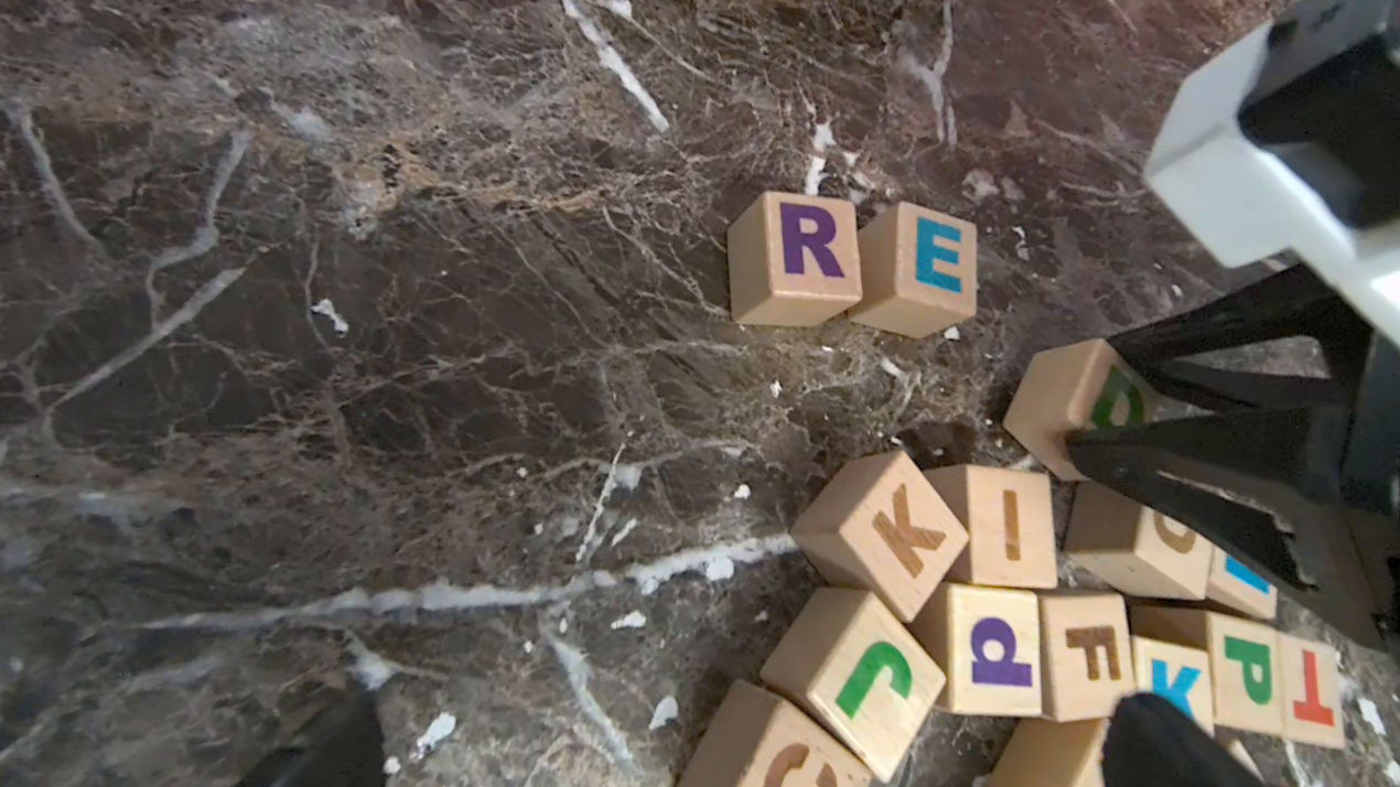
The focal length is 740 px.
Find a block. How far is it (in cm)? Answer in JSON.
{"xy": [849, 661], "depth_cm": 18.1}
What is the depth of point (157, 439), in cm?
16.6
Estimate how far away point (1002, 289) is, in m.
0.270
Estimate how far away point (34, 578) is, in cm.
15.2
